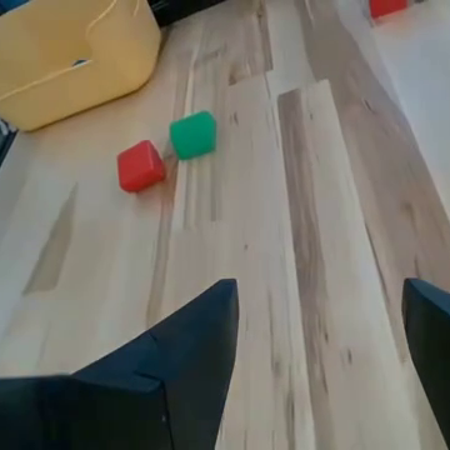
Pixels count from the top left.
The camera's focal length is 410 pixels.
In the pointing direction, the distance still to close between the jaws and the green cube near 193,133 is 9.0 in.
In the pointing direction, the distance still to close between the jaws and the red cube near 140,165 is 8.3 in.
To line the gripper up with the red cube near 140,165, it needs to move 4.8 in to the left.
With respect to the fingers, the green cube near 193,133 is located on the left.
